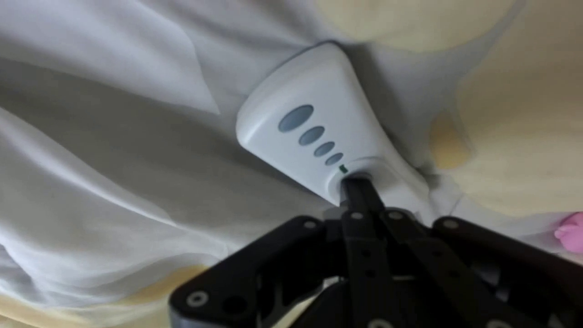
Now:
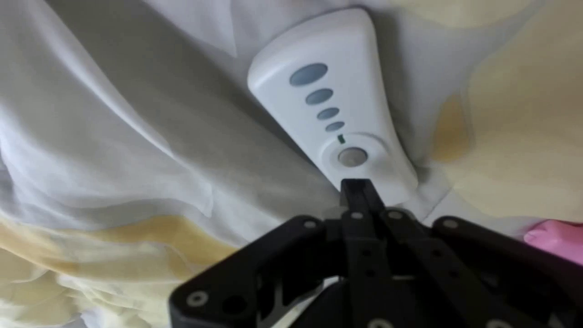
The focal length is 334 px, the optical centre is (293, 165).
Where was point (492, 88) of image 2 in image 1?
[483, 95]
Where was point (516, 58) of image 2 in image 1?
[502, 64]
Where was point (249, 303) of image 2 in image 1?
on the gripper
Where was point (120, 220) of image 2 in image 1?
[139, 285]
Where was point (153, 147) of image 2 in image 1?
[153, 218]
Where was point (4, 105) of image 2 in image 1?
[1, 218]
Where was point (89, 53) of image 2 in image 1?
[71, 149]
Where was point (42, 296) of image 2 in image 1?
out of view
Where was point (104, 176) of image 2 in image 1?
[113, 254]
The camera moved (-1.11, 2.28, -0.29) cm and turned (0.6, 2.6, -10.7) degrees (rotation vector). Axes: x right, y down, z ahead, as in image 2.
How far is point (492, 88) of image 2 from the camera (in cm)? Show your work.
In image 1: (483, 95)
Lens distortion: small
Without the rotation = (483, 95) rotated by (-0.6, -2.6, 10.7) degrees = (472, 134)
Shift in y = 134 - 88 = 46 px
Pixels from centre = 134 - 165 = -31 px
Depth = (focal length * move down - pixels from centre * move ahead) / shift = (334 * 2.28 - (-31) * (-0.29)) / 46 = (761.52 - 8.99) / 46 = 752.53 / 46 = 16.4 cm
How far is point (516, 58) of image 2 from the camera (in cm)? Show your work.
In image 1: (502, 64)
Lens distortion: small
Without the rotation = (502, 64) rotated by (-0.6, -2.6, 10.7) degrees = (495, 108)
Shift in y = 108 - 58 = 50 px
Pixels from centre = 108 - 165 = -57 px
Depth = (focal length * move down - pixels from centre * move ahead) / shift = (334 * 2.28 - (-57) * (-0.29)) / 50 = (761.52 - 16.53) / 50 = 744.99 / 50 = 14.9 cm
